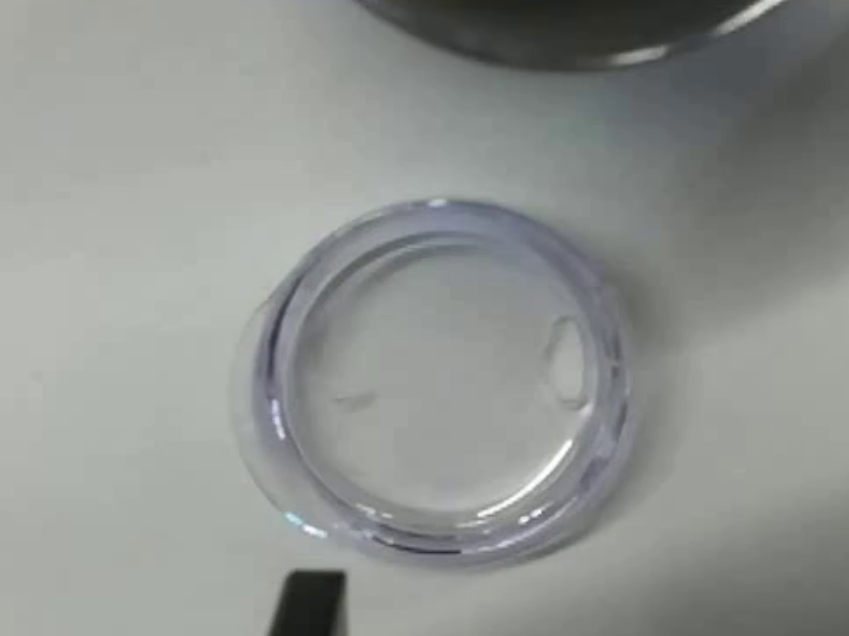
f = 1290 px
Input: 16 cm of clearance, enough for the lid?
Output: Yes
